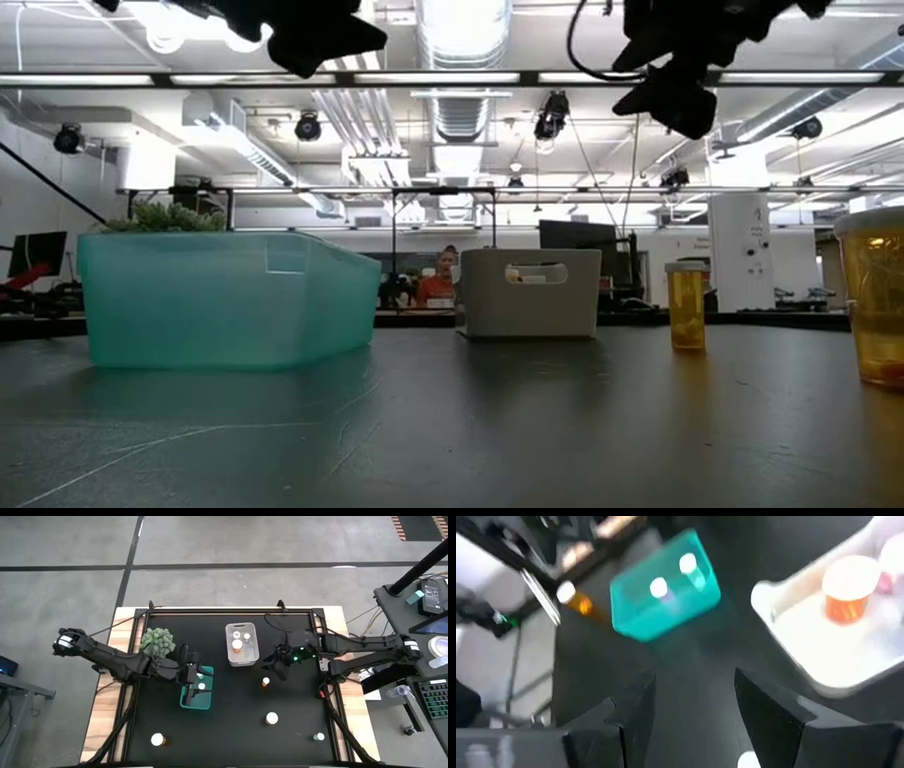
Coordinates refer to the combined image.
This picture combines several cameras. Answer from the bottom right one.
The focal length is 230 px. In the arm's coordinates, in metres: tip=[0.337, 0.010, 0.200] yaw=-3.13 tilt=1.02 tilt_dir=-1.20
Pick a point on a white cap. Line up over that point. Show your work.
White cap: pixel (848, 590)
Spot straight below the gripper: (775, 739)
Gap right in the image ≈ 0.106 m
Gap up in the image ≈ 0.121 m
Image right, in the arm's axes = (cos(yaw), sin(yaw)) = (cos(-3.13), sin(-3.13)) = (-1.000, -0.012)
Image up, in the arm's axes = (-sin(yaw), cos(yaw)) = (0.012, -1.000)
Move = gap right × image right + gap up × image up = 0.106 × (-1.000, -0.012) + 0.121 × (0.012, -1.000) = (-0.105, -0.122) m
Goal = tip + move = (0.337, 0.010) + (-0.105, -0.122) = (0.232, -0.112) m
Distance to move = √((-0.105)² + (-0.122)²) = 0.161 m
Lined up before the move (within 0.02 m)? 0.161 ≥ 0.02, so no
